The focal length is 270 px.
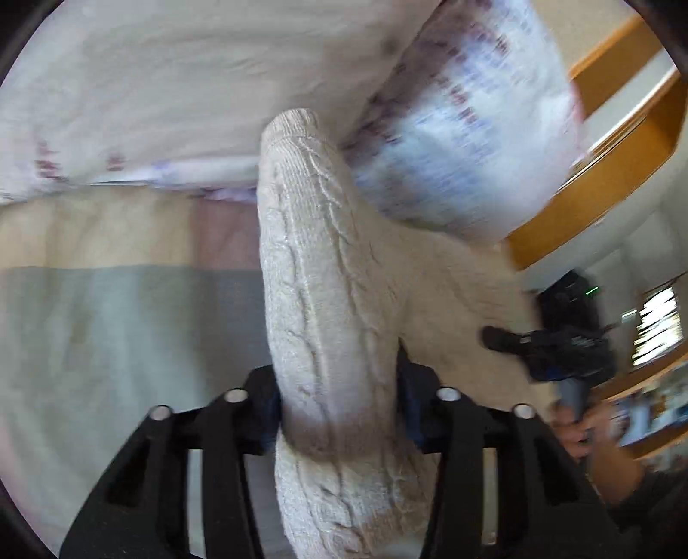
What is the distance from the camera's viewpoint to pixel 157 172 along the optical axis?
0.131 m

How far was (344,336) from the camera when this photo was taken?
0.290 feet

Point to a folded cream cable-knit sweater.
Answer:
(327,301)

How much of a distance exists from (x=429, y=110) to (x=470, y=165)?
81mm

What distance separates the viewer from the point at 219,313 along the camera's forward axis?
155 mm

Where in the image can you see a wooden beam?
(602, 189)

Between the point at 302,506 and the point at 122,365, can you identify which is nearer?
the point at 302,506

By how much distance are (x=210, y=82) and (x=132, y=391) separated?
0.168 m

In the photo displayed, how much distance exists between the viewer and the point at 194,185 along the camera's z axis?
159 mm

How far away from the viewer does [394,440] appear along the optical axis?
3.14 inches

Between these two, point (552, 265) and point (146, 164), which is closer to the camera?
point (146, 164)

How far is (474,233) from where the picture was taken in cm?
37.0

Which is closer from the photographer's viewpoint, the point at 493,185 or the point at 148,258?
the point at 148,258

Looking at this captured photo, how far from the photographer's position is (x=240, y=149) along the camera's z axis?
141mm

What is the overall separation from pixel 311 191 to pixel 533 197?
1.221ft

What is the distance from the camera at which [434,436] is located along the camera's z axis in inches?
2.60

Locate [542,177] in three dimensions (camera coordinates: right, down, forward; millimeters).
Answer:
(290, -151, 280)

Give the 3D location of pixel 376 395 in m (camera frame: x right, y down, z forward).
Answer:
(0.012, 0.039, 0.084)

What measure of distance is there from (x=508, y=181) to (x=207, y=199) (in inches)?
13.25
